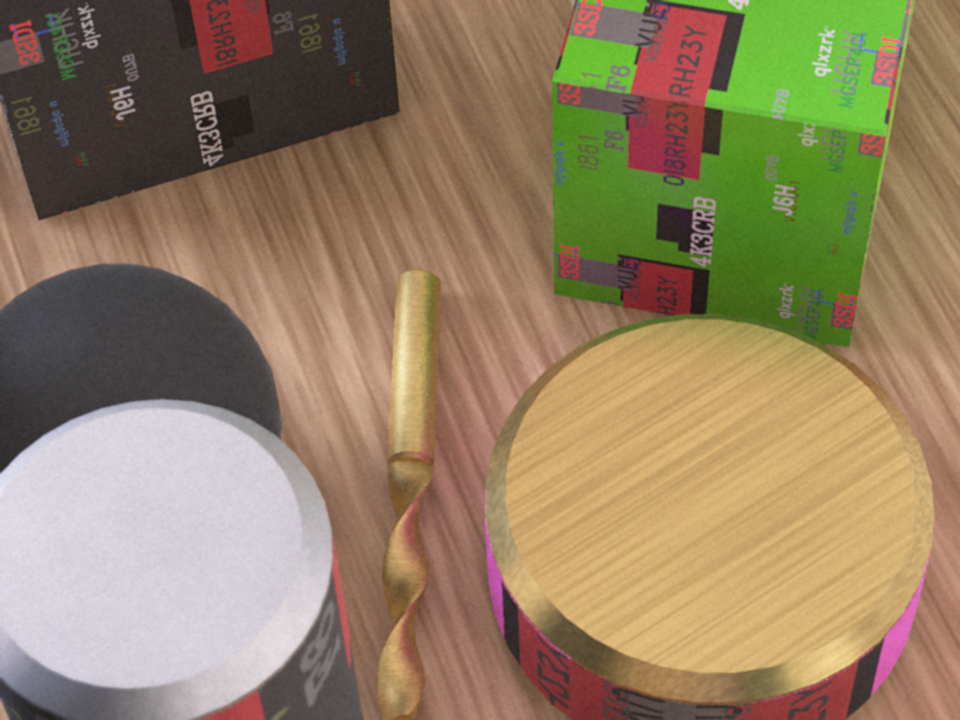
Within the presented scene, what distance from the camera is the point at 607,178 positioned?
0.491m

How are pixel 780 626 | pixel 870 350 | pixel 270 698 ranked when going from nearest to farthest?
pixel 270 698 < pixel 780 626 < pixel 870 350

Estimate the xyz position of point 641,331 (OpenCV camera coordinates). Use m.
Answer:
(0.032, -0.006, 0.482)

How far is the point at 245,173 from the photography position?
0.551 metres

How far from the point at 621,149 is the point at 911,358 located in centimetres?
8.4

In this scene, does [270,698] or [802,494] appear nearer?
[270,698]

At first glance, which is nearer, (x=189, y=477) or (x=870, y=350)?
(x=189, y=477)

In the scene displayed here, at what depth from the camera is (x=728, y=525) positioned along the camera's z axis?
1.502ft

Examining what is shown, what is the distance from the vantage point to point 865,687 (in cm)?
46.3

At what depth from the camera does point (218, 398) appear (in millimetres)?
455

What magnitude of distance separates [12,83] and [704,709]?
193 millimetres

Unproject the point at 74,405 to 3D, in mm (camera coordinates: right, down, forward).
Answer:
(-74, 8, 446)

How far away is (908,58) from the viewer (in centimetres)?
56.3

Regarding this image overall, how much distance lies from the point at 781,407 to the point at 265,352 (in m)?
0.117

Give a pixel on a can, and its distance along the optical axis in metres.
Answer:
(706,526), 0.458 metres

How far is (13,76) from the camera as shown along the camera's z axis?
505 mm

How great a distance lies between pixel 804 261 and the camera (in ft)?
1.634
